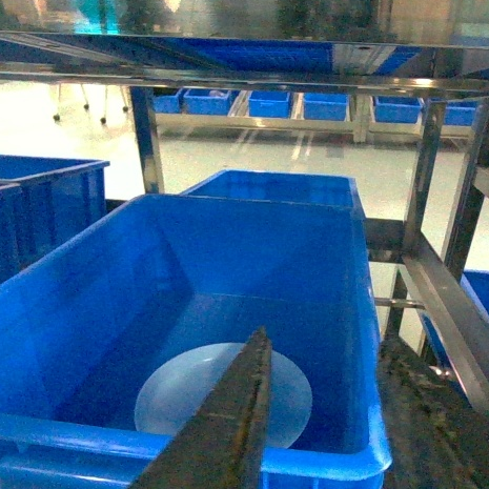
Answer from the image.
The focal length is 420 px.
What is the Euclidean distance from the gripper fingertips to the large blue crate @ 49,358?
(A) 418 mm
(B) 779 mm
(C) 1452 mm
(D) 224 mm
(A) 418 mm
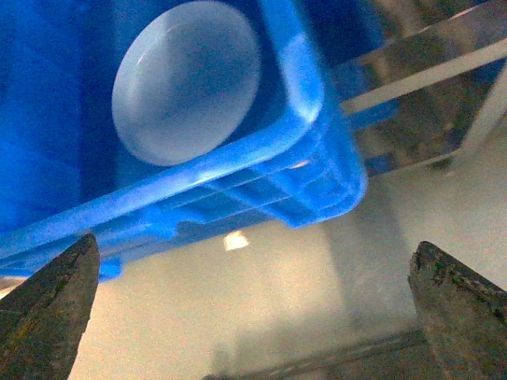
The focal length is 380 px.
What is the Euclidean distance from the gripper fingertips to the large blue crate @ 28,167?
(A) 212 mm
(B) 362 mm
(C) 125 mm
(B) 362 mm
